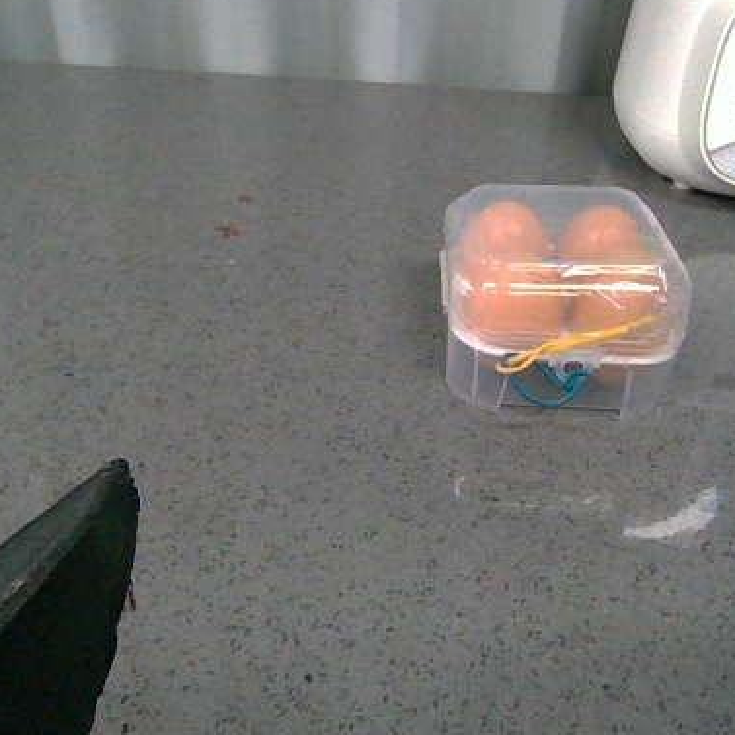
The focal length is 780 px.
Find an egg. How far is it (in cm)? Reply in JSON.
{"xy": [505, 234], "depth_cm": 34.8}
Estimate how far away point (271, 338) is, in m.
0.373
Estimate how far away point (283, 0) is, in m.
0.720
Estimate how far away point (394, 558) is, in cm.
26.2
